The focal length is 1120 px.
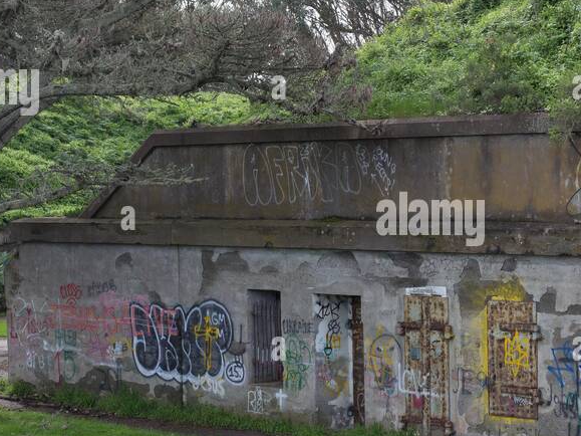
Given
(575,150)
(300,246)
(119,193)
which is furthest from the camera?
(119,193)

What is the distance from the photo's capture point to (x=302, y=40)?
18922mm

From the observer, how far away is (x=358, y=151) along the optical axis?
18.0 meters

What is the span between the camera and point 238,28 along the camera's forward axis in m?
17.6

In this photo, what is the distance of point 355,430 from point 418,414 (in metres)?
1.23

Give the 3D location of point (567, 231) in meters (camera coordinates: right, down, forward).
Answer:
(3.78, 0.18, 14.96)

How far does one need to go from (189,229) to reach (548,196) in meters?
6.92

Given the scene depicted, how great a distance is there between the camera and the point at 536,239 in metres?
15.2

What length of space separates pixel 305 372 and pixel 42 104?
7.62m

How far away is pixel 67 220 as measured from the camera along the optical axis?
2227 centimetres

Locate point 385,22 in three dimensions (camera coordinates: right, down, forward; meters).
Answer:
(3.65, -7.43, 42.74)

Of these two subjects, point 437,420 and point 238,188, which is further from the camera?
point 238,188

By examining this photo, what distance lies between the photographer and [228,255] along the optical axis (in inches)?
768

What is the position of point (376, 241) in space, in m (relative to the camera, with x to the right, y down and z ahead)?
(1.33, 0.36, 17.16)

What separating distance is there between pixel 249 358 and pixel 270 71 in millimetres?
4835

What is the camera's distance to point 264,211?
1954cm

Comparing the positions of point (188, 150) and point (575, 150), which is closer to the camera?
point (575, 150)

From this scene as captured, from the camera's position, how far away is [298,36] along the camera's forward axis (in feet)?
61.5

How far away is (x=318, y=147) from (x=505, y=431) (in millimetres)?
5826

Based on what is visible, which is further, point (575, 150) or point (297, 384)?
point (297, 384)

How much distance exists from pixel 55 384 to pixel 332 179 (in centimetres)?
770

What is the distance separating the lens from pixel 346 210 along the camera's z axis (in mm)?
18222

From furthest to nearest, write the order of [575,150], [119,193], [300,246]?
1. [119,193]
2. [300,246]
3. [575,150]
